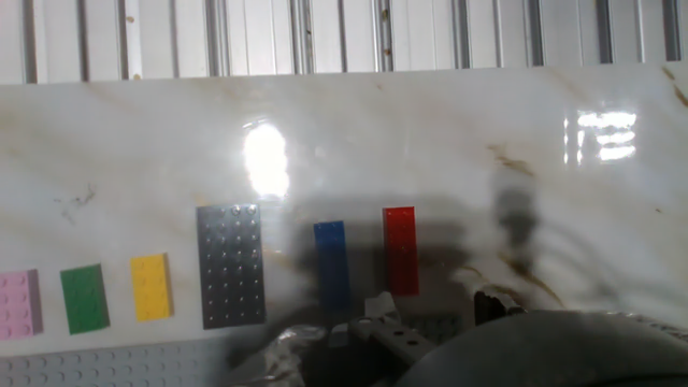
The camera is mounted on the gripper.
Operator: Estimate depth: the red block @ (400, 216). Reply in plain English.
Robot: Looking through the camera, the red block @ (400, 216) is about 272 mm away.
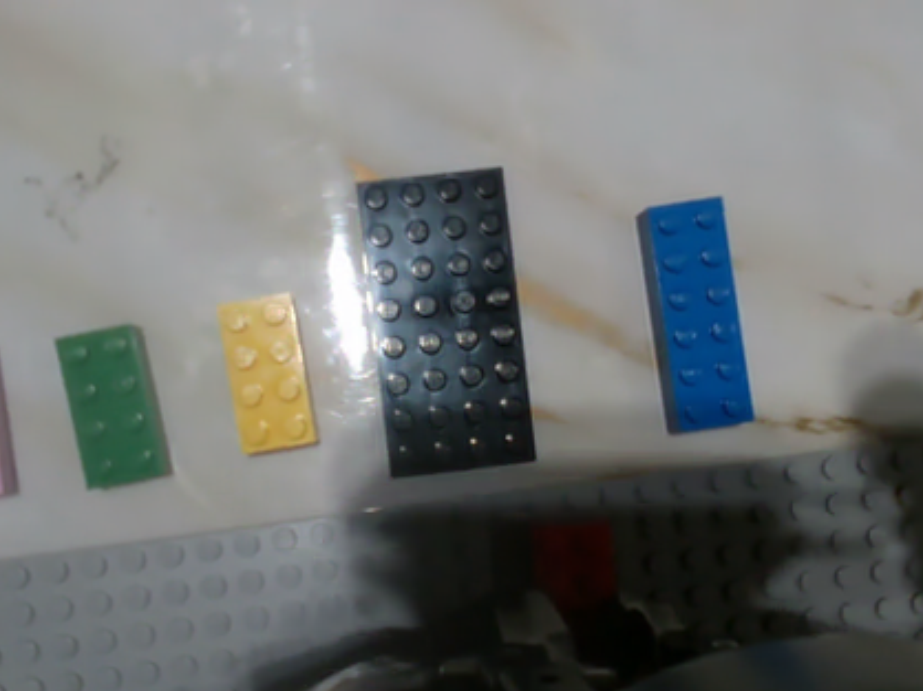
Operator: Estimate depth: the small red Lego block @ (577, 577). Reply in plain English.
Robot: Looking through the camera, the small red Lego block @ (577, 577) is about 215 mm away.
